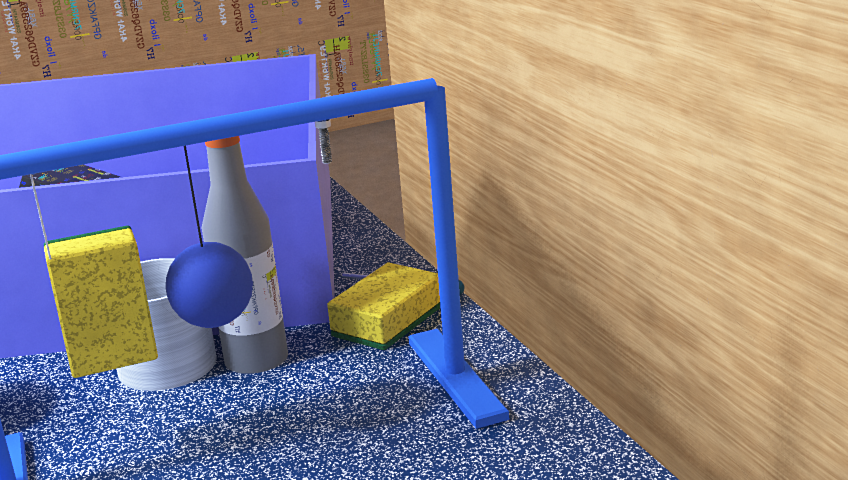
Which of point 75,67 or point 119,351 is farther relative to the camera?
point 75,67

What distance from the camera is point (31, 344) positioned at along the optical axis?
110.3 centimetres

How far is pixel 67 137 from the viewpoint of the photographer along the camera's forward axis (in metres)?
1.426

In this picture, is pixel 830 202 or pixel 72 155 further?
pixel 830 202

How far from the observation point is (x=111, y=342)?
871mm

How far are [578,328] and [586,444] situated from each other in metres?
0.632

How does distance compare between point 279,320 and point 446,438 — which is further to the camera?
point 279,320

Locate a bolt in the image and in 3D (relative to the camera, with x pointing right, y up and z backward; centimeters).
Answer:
[324,140], at (-7.7, 7.7, -87.8)

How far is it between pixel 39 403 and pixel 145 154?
0.494 m

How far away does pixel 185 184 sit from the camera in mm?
1052

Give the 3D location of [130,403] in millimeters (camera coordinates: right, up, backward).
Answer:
(-261, -146, -1009)

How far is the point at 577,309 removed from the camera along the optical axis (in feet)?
4.965

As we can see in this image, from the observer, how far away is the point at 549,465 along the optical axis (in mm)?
876

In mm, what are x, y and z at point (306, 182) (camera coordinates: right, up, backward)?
(-110, 54, -1062)

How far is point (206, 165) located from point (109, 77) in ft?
0.530

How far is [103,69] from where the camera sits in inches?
156.42

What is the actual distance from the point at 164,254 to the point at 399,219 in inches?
97.19

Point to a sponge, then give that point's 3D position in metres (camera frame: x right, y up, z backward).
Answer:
(384, 306), at (-0.037, -0.062, -1.063)

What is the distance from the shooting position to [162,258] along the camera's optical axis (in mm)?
1079
